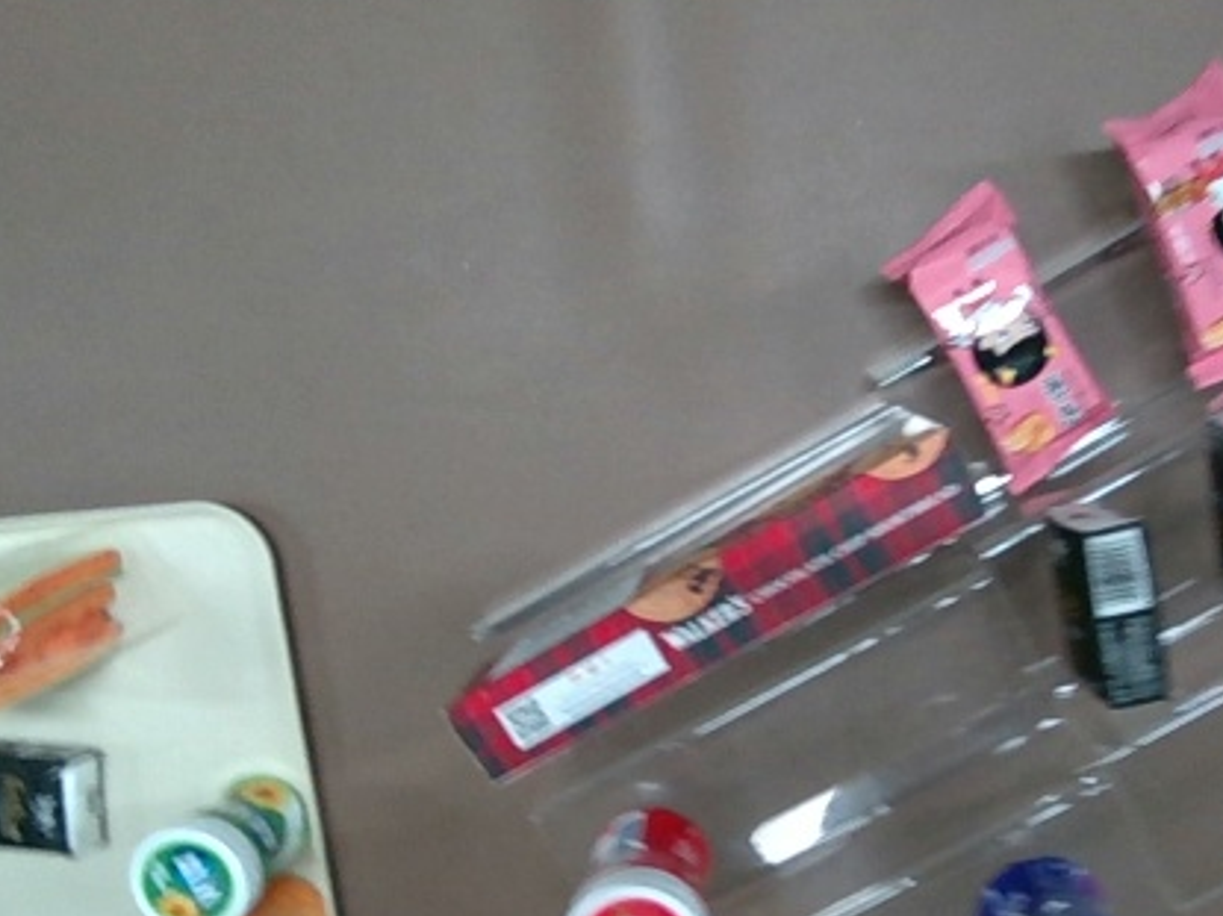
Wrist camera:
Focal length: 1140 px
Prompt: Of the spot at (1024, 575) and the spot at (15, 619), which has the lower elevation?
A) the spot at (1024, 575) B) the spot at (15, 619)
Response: A) the spot at (1024, 575)

